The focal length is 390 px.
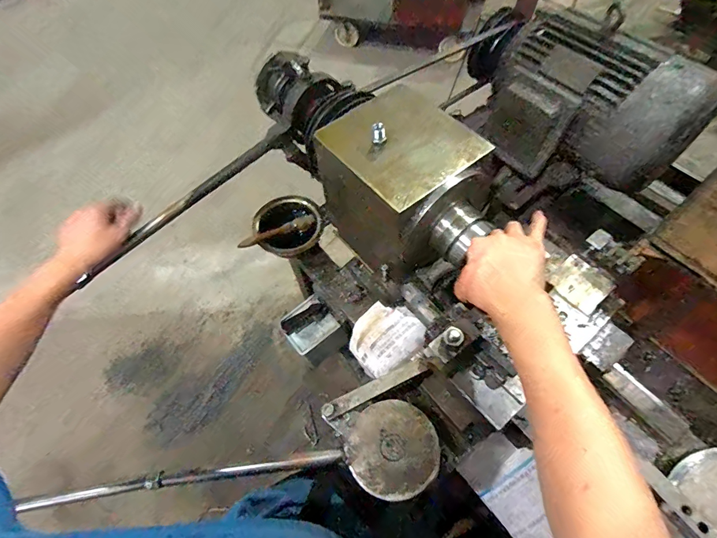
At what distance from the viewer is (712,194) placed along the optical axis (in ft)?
1.479

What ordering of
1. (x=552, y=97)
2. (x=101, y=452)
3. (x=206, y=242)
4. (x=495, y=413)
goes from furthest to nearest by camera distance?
1. (x=206, y=242)
2. (x=101, y=452)
3. (x=552, y=97)
4. (x=495, y=413)

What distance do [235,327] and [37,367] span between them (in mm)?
639

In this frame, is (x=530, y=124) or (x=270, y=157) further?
(x=270, y=157)

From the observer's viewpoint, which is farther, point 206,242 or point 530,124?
point 206,242

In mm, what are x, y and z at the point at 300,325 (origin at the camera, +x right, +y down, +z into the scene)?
(-108, 106, 730)

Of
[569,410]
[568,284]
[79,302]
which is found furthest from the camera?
[79,302]

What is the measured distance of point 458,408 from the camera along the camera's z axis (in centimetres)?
46.1

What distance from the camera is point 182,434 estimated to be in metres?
1.307

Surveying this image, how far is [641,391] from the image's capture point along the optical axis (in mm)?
493

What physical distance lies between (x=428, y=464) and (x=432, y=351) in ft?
0.393

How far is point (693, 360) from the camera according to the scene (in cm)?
58.9

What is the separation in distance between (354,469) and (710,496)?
0.378 meters

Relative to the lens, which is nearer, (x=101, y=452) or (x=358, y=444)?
(x=358, y=444)

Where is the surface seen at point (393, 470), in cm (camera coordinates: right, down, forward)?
(3.7, 21.5, 41.9)

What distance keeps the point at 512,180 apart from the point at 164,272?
135.2cm

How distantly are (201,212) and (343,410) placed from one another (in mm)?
1355

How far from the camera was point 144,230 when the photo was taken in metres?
0.570

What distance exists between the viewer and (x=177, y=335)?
4.833 feet

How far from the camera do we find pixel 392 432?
1.443ft

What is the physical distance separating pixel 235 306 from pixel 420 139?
1.221 m

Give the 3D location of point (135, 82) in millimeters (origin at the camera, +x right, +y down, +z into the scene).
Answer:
(-774, -645, 1362)

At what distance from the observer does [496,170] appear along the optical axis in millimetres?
709
